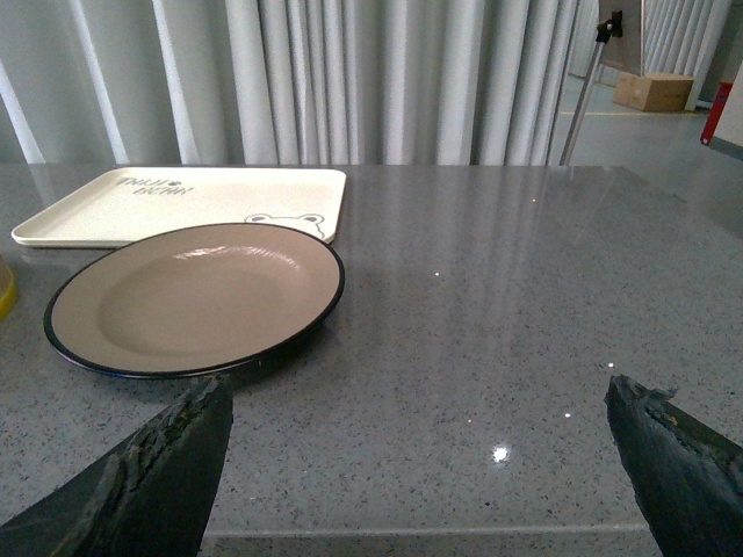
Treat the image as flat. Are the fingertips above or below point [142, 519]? Above.
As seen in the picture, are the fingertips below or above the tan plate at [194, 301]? Below.
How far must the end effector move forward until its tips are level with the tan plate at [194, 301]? Approx. 0.261 m.
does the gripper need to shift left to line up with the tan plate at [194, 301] yes
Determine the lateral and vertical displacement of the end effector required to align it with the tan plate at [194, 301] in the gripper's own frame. Left 0.162 m, down 0.142 m.
